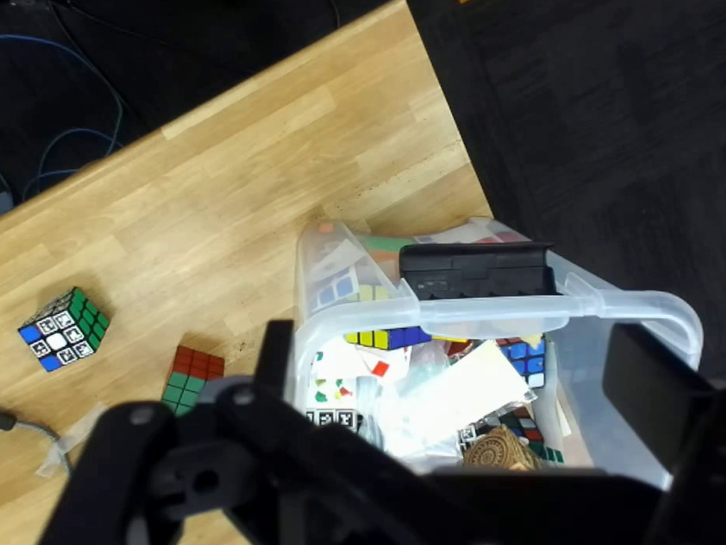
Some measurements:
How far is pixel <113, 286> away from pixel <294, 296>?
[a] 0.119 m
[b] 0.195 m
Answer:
b
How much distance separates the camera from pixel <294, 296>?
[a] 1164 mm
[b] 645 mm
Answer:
b
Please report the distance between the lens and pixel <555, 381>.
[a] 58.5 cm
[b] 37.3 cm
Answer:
a
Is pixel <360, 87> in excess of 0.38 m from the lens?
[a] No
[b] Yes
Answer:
b
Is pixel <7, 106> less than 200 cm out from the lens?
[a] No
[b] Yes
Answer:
b
